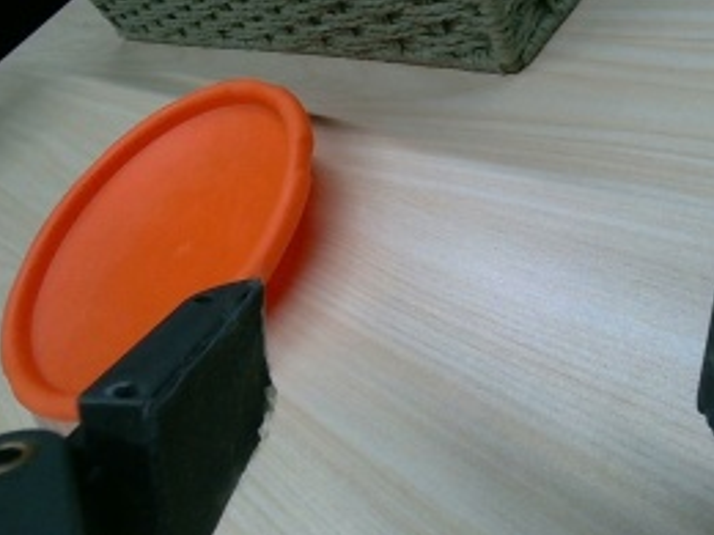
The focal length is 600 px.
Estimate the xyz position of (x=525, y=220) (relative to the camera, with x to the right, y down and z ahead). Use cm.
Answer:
(5.0, -1.4, 17.3)

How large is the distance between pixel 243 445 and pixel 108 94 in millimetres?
394

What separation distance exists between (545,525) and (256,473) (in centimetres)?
8.3

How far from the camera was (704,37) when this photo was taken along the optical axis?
17.8cm

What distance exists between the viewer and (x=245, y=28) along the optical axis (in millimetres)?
332

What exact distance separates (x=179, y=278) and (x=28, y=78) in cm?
41.5

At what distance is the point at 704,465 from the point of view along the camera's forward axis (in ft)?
0.371

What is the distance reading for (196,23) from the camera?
0.371 m

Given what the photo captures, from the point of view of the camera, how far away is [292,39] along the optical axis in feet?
1.008

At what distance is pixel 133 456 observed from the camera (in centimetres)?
6.6

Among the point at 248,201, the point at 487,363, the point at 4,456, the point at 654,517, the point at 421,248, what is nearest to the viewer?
the point at 4,456

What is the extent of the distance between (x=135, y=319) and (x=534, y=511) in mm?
168

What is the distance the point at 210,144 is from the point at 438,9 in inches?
4.51

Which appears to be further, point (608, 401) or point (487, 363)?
point (487, 363)

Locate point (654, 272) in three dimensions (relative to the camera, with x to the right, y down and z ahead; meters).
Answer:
(0.075, 0.001, 0.142)

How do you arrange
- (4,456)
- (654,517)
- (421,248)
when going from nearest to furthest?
1. (4,456)
2. (654,517)
3. (421,248)

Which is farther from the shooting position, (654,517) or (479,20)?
(479,20)

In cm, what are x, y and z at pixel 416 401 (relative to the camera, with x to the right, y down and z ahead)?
(1.6, 3.6, 15.8)

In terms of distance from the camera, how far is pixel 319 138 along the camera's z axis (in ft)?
0.843

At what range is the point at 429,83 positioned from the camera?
239 millimetres

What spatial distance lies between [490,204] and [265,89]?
11.4 cm

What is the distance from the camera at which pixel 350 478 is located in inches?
6.08
